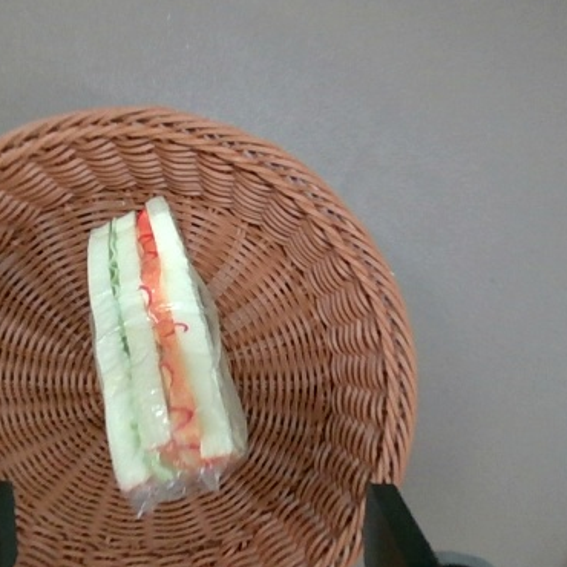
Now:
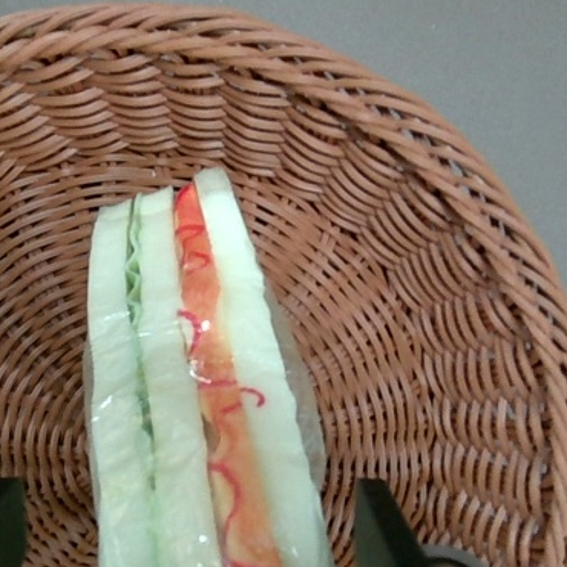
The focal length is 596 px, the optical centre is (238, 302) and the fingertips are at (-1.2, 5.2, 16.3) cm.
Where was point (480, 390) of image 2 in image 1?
[346, 317]
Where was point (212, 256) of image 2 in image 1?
[157, 252]
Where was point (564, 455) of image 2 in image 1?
[389, 350]
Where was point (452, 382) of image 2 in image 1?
[332, 315]
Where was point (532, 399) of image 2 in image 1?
[370, 317]
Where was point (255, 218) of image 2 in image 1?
[191, 223]
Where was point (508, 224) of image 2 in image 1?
[337, 212]
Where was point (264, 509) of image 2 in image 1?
[186, 380]
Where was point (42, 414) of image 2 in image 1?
[71, 365]
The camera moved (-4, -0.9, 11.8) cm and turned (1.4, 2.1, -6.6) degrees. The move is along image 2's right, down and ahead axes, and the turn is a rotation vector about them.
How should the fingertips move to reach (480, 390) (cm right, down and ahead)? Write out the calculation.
Same point in image 1: (346, 317)
Lens distortion: small
Without the rotation = (346, 317) rotated by (-1.4, -2.1, 6.6) degrees = (320, 342)
Shift in x = 320 - 480 = -160 px
Pixels from centre = 320 - 238 = 82 px
Depth = (focal length * move right - pixels from centre * move ahead) / shift = (596 * (-4) - 82 * 11.8) / (-160) = (-2384 - 967.6) / (-160) = -3351.6 / (-160) = 20.9 cm
Right of the camera = (x - centre x) * depth / focal length = (480 - 238) * 20.9 / 596 = 8.5 cm
Down from the camera = (y - centre y) * depth / focal length = (390 - 302) * 20.9 / 596 = 3.1 cm
From the fingertips = (right, down, depth) - fingertips = (8.5, 3.1, 20.9) - (-1.2, 5.2, 16.3) = (9.7, -2.1, 4.6) cm
Would closing now pinch that exact spot? no
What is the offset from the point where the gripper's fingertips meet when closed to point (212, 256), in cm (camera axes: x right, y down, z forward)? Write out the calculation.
Same point in image 1: (157, 252)
Lens distortion: small
Without the rotation = (157, 252) rotated by (-1.4, -2.1, 6.6) degrees = (140, 256)
Shift in x = 140 - 212 = -72 px
Pixels from centre = 140 - 238 = -98 px
Depth = (focal length * move right - pixels from centre * move ahead) / shift = (596 * (-4) - (-98) * 11.8) / (-72) = (-2384 - (-1156.4)) / (-72) = -1227.6 / (-72) = 17.0 cm
Right of the camera = (x - centre x) * depth / focal length = (212 - 238) * 17.0 / 596 = -0.7 cm
Down from the camera = (y - centre y) * depth / focal length = (256 - 302) * 17.0 / 596 = -1.3 cm
From the fingertips = (right, down, depth) - fingertips = (-0.7, -1.3, 17.0) - (-1.2, 5.2, 16.3) = (0.5, -6.5, 0.7) cm
Would closing now pinch that exact spot? no
